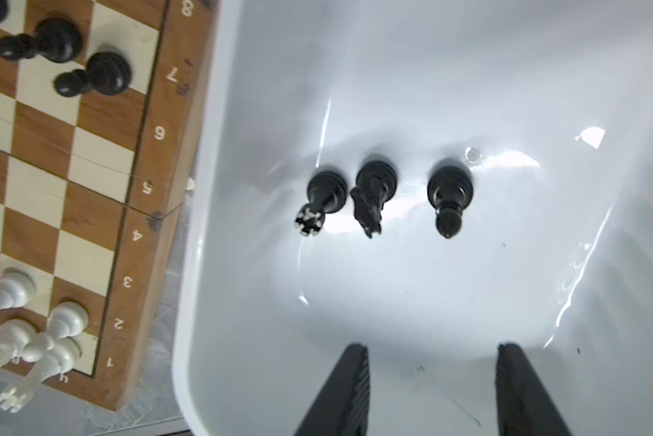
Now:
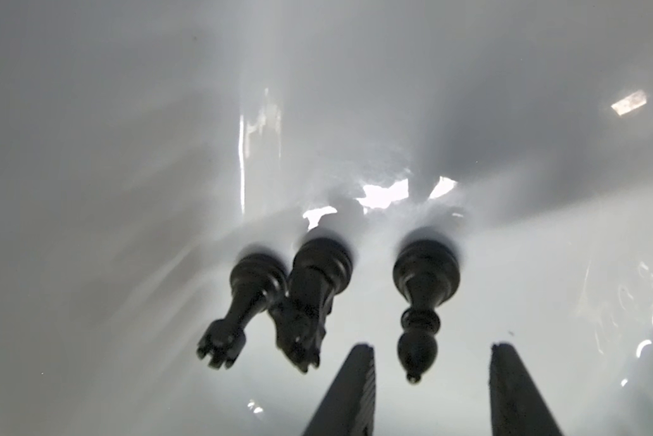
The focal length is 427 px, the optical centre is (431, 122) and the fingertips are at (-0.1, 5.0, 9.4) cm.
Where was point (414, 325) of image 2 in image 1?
[446, 208]
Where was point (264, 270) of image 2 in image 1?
[335, 180]
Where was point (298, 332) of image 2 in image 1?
[370, 208]
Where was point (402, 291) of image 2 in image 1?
[433, 198]
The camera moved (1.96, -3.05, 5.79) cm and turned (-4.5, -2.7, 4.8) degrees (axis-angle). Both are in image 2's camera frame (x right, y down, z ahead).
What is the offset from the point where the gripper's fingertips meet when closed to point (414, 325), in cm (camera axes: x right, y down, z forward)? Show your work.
Match in image 1: (446, 208)
Lens distortion: small
With the camera's turn undone = (446, 208) rotated by (4.5, 2.7, -4.8) degrees = (472, 171)
Shift in y = 171 - 325 = -154 px
Pixels from centre = 171 - 122 = 49 px
Depth = (focal length * move down - pixels from centre * move ahead) / shift = (427 * (-3.05) - 49 * 5.79) / (-154) = (-1302.35 - 283.71) / (-154) = -1586.06 / (-154) = 10.3 cm
Right of the camera ~ -0.4 cm
Down from the camera ~ 4.6 cm
Offset = (right, down, depth) - fingertips = (-0.4, 4.6, 10.3) - (-0.1, 5.0, 9.4) = (-0.3, -0.4, 0.9) cm
Between the fingers? maybe
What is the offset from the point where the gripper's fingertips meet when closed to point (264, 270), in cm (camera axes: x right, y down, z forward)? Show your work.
Match in image 1: (335, 180)
Lens distortion: small
With the camera's turn undone = (335, 180) rotated by (4.5, 2.7, -4.8) degrees = (360, 153)
Shift in y = 153 - 270 = -117 px
Pixels from centre = 153 - 122 = 31 px
Depth = (focal length * move down - pixels from centre * move ahead) / shift = (427 * (-3.05) - 31 * 5.79) / (-117) = (-1302.35 - 179.49) / (-117) = -1481.84 / (-117) = 12.7 cm
Right of the camera ~ -4.9 cm
Down from the camera ~ 4.1 cm
Offset = (right, down, depth) - fingertips = (-4.9, 4.1, 12.7) - (-0.1, 5.0, 9.4) = (-4.8, -0.9, 3.3) cm
Between the fingers? no
